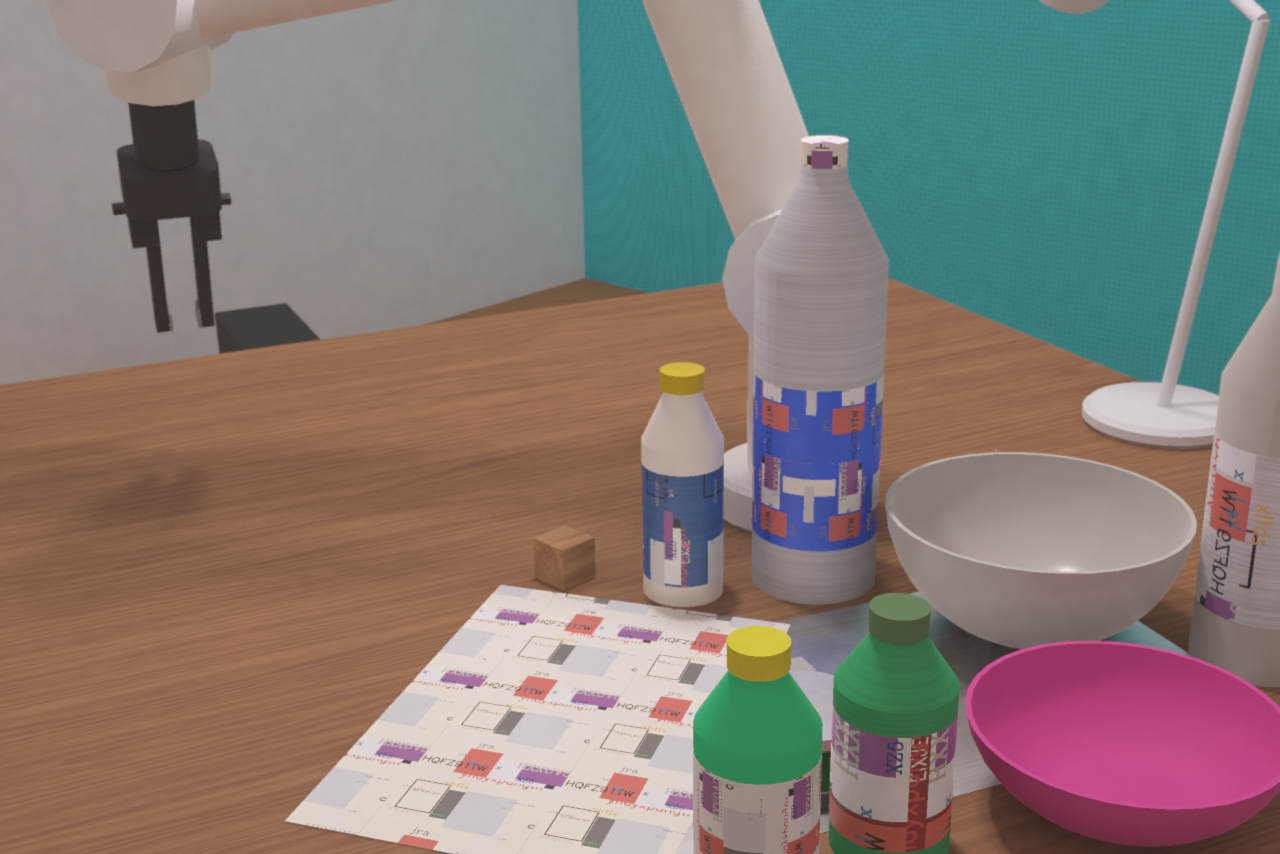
**what is distance of the bowl seen at (1127, 740) to the camera
[1] 34.8 in
[2] 63.5 in**
[1] 34.8 in

**In three-dimensional space, how far apart are the block seen at (564, 557) and the point at (396, 613)?
[1] 3.0 in
[2] 1.9 in
[3] 4.8 in**
[3] 4.8 in

**Give the depth of the point at (34, 328) relative to the camera.
[1] 147.2 in
[2] 296.6 in
[3] 1203.5 in
[4] 597.4 in**
[1] 147.2 in

**Find the distance between the point at (877, 442) and the camera.
[1] 80.5 in
[2] 157.1 in
[3] 41.2 in
[4] 306.7 in**
[3] 41.2 in

**Estimate how far from the lens the bottle seen at (682, 493) is.
[1] 40.7 in
[2] 77.5 in
[3] 21.4 in**
[1] 40.7 in

